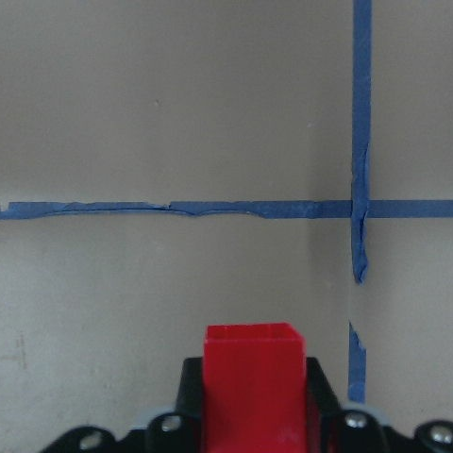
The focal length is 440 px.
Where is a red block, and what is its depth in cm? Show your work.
Pixel: (255, 363)
Edge pixels: (204, 388), (305, 388)
Apparent span = 305 - 204 = 101 px
Real span: about 3.2 cm
Depth = focal length * real span / apparent span = 440 * 3.2 / 101 = 13.9 cm
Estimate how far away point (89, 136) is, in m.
0.241
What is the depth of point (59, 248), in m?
0.247
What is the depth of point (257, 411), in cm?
13.7
